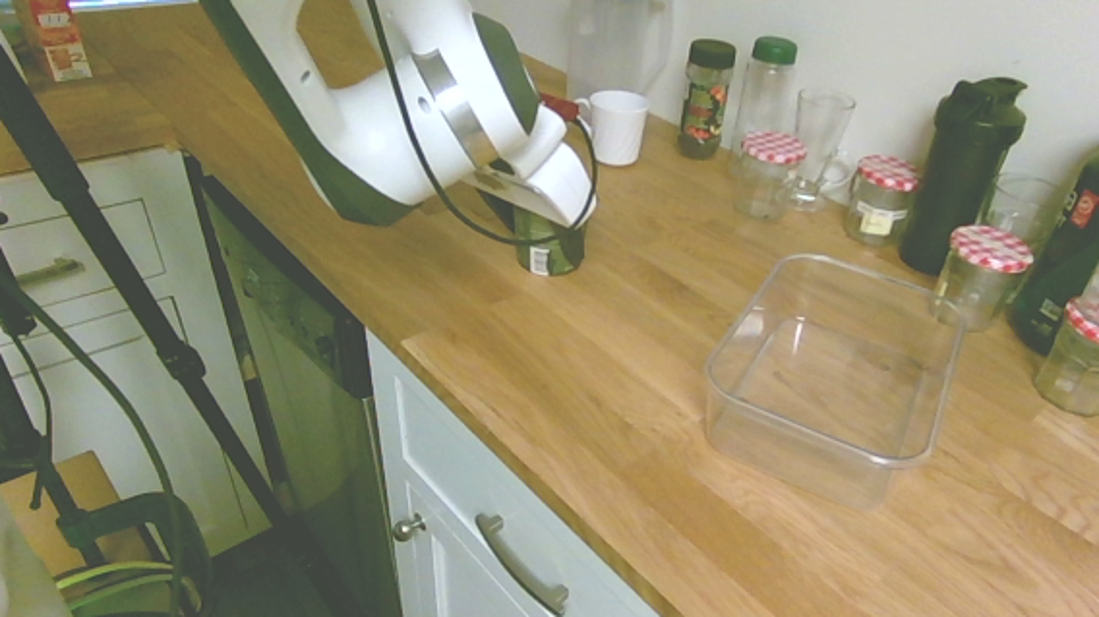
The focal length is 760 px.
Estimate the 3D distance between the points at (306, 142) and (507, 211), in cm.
34.0
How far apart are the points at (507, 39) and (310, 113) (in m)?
0.154
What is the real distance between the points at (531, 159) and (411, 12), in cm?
15.1
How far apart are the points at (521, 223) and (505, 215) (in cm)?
2.8
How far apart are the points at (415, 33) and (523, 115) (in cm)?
9.5
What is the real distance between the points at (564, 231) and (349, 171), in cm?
26.7
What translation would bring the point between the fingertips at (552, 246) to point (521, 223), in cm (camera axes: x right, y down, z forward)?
-3.5, -2.7, 0.6
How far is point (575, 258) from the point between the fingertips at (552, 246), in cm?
5.2
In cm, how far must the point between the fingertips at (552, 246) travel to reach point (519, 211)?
5.3
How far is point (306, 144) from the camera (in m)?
0.504
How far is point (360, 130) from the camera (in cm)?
52.9
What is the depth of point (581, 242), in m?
0.803
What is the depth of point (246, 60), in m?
0.441
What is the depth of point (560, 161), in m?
0.671
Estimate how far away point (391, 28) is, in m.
0.561
